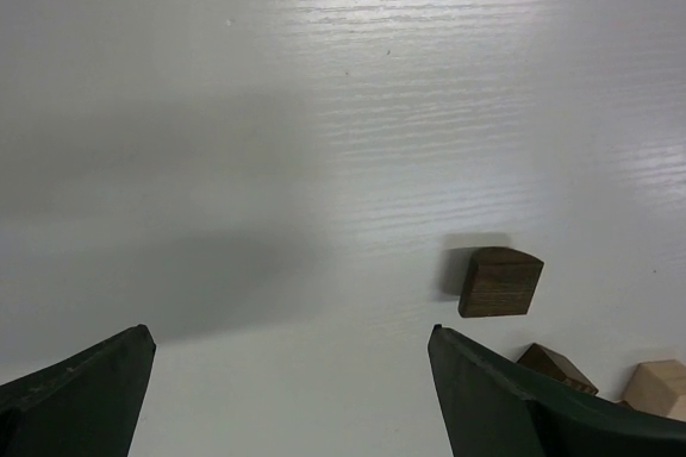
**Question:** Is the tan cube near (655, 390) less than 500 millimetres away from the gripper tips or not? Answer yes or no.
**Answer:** yes

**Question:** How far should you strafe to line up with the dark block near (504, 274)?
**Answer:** Roughly 96 millimetres to the right.

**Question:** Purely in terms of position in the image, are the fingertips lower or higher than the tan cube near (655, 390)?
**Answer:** In the image, the fingertips appear higher than the tan cube near (655, 390).

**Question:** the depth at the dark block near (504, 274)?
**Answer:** About 212 millimetres.

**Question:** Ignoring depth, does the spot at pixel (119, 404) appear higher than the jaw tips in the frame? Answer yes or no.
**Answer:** No.

